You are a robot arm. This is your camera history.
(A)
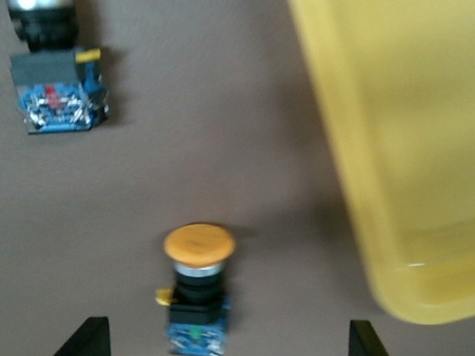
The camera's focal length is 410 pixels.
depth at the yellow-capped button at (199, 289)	9 in
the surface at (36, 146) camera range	9 in
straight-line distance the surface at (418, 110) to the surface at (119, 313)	9 in
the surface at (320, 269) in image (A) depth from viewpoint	10 in
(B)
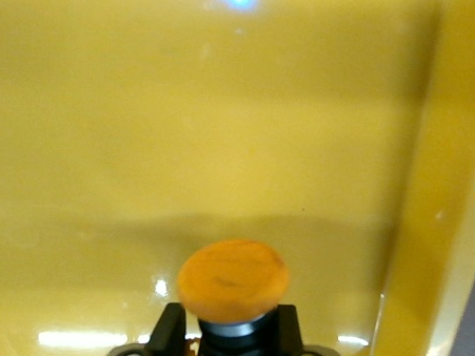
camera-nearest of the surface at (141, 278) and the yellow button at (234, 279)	The yellow button at (234, 279)
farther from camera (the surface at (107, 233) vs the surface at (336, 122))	The surface at (107, 233)
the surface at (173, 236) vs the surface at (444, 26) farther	The surface at (173, 236)
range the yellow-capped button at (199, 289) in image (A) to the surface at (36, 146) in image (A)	5 in
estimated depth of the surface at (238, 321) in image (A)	10 in
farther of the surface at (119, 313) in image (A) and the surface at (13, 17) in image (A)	The surface at (119, 313) in image (A)
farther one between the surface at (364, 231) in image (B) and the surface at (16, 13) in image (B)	The surface at (364, 231) in image (B)
